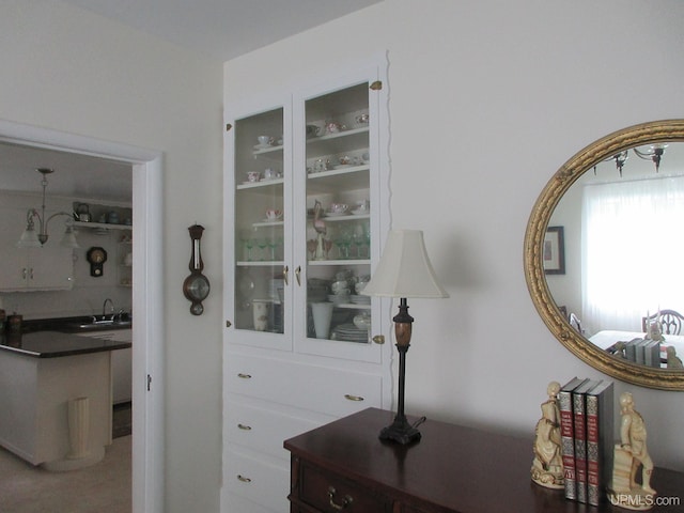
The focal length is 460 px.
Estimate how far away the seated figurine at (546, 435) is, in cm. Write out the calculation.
Endpoints: (551, 382), (550, 489)
Physical span ≈ 27.4 cm
Apparent span = √((551 − 550)² + (489 − 382)²) = 107 px
Distance from the camera = focal length × physical span ÷ apparent span = 460 × 27.4 ÷ 107 = 117.8 cm
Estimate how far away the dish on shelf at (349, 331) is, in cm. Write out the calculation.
Endpoints: (331, 331), (369, 334)
Physical span ≈ 17.0 cm
Apparent span = √((369 − 331)² + (334 − 331)²) = 38 px
Distance from the camera = focal length × physical span ÷ apparent span = 460 × 17.0 ÷ 38 = 205.8 cm
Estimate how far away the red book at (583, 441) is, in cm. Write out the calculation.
Endpoints: (586, 380), (576, 499)
Physical span ≈ 29.0 cm
Apparent span = √((586 − 576)² + (499 − 380)²) = 119 px
Distance from the camera = focal length × physical span ÷ apparent span = 460 × 29.0 ÷ 119 = 112.1 cm
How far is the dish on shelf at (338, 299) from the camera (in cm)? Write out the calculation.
Endpoints: (329, 299), (350, 298)
Physical span ≈ 9.7 cm
Apparent span = √((350 − 329)² + (299 − 298)²) = 21 px
Distance from the camera = focal length × physical span ÷ apparent span = 460 × 9.7 ÷ 21 = 212.5 cm
